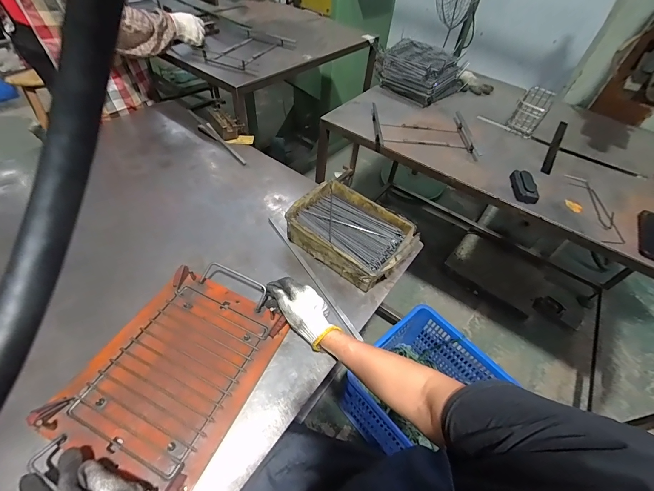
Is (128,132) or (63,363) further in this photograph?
(128,132)

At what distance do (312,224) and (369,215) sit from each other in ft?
0.466

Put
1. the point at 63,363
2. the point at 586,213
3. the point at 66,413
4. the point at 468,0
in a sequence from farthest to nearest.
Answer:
the point at 468,0, the point at 586,213, the point at 63,363, the point at 66,413

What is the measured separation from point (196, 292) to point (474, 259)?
1415 millimetres

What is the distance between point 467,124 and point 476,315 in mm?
901

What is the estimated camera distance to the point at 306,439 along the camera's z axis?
2.032 ft

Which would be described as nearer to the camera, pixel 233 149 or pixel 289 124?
pixel 233 149

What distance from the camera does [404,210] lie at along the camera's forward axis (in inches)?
73.21

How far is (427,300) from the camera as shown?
147.4 cm

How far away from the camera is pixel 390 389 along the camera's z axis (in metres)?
0.438

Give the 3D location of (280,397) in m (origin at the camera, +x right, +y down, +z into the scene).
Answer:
(-0.077, 0.249, 0.511)

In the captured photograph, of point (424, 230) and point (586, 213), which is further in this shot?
point (424, 230)

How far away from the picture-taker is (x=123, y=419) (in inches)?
17.85

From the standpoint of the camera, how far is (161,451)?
434 mm

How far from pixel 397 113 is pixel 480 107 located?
34.0cm

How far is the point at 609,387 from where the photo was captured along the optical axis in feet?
3.939

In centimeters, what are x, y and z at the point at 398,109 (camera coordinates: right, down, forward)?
(23.9, -44.9, 102.8)

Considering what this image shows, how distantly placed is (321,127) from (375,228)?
0.408 metres

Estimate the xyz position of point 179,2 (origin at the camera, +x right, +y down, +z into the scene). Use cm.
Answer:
(-62.7, -103.2, 134.0)

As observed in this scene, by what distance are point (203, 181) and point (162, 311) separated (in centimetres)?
38.3

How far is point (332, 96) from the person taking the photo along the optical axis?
1900mm

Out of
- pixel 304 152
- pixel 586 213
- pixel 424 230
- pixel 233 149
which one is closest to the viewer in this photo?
pixel 586 213

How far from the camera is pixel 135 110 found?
103.2 centimetres
